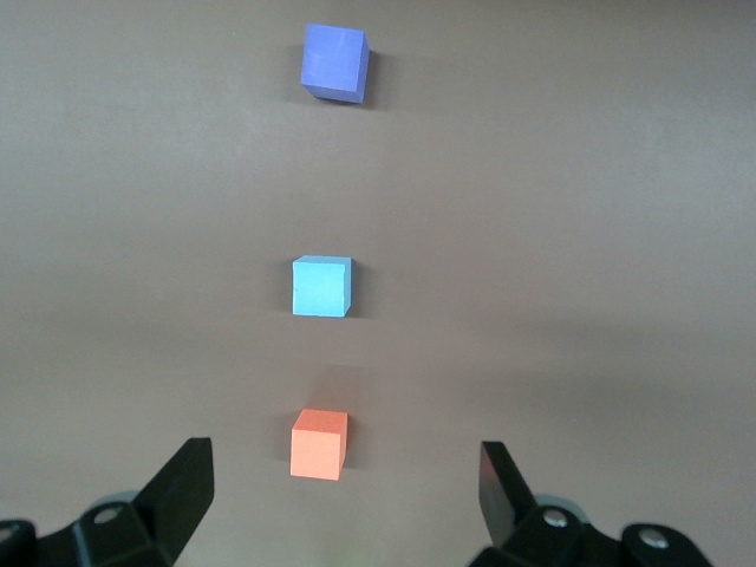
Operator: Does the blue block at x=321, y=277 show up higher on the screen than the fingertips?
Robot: Yes.
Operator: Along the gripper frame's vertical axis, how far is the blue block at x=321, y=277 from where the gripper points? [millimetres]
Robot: 29 millimeters up in the wrist view.
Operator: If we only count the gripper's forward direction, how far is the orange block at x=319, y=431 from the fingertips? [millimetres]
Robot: Around 376 millimeters forward.
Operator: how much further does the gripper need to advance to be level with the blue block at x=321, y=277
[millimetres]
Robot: 352 millimeters or so.
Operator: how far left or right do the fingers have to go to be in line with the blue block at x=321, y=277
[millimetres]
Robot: Maybe 52 millimeters to the left.
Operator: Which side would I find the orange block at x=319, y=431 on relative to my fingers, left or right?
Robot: Should be left.
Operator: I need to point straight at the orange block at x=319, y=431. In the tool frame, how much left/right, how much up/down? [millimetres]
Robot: Move 60 millimeters to the left and 163 millimeters down.
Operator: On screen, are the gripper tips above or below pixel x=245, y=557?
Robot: The gripper tips appear above pixel x=245, y=557 in the photo.
